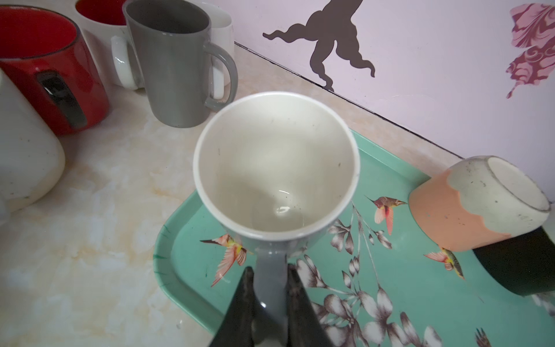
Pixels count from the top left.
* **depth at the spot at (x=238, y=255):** 19 centimetres
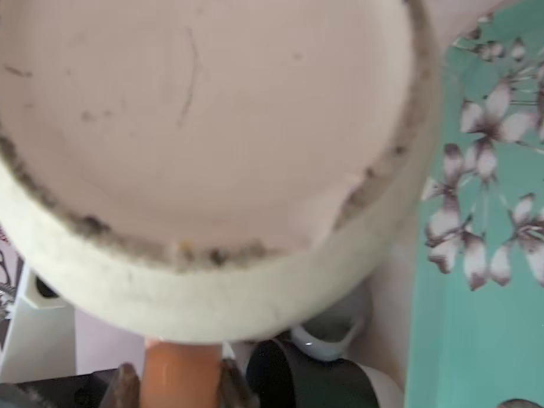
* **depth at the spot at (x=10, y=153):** 5 centimetres
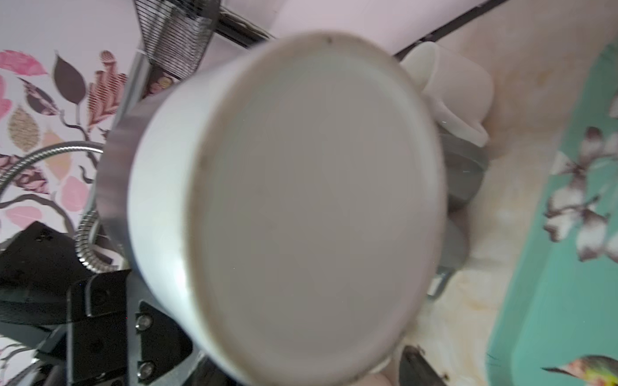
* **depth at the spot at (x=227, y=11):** 67 centimetres
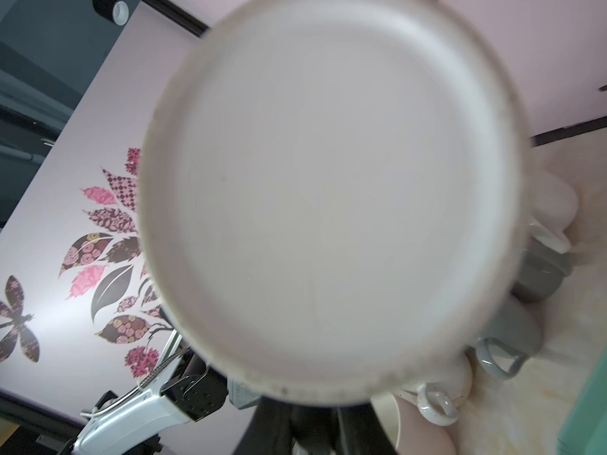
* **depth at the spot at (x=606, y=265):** 27 centimetres
